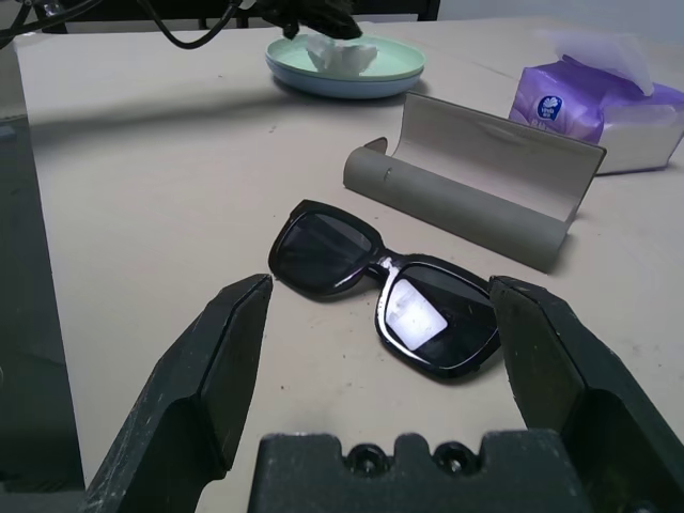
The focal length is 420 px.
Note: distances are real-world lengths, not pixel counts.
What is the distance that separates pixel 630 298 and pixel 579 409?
0.196 m

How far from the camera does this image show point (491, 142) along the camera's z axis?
1.026 feet

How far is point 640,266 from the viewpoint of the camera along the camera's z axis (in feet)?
0.851

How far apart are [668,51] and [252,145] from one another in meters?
0.972

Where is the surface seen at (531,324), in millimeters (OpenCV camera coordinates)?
(46, 16, 99)

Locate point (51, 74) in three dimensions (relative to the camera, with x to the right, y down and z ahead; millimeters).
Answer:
(-294, -187, 426)

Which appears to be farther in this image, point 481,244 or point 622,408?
point 481,244

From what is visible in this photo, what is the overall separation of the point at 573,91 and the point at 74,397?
419 mm

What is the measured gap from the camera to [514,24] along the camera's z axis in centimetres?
98.0

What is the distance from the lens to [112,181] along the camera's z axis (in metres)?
0.278

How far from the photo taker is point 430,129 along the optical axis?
33.5 centimetres

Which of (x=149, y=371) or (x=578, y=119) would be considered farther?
(x=578, y=119)

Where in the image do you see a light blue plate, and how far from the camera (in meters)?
(344, 80), 0.427 meters

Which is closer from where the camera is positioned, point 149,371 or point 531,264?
point 149,371

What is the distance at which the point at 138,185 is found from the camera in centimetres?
27.7

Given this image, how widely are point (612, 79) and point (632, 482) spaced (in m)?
0.392

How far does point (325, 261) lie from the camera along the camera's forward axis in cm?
22.0

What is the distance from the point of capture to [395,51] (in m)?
0.544
